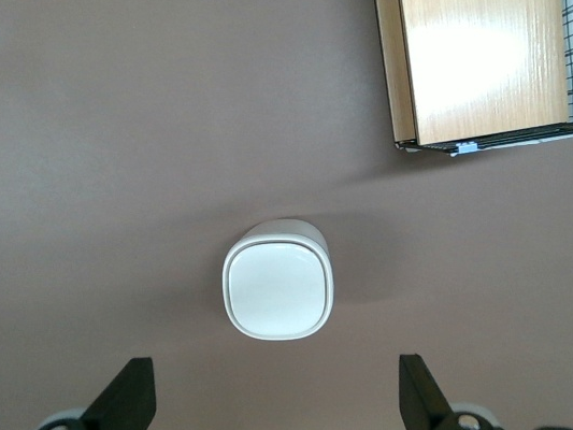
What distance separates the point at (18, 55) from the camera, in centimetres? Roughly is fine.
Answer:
Approximately 61 cm.
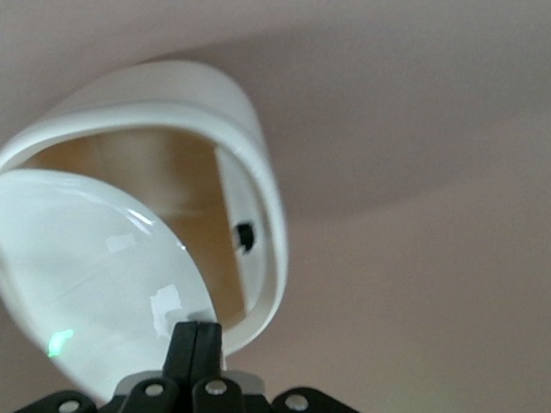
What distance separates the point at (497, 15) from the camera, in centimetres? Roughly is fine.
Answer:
Approximately 31 cm.
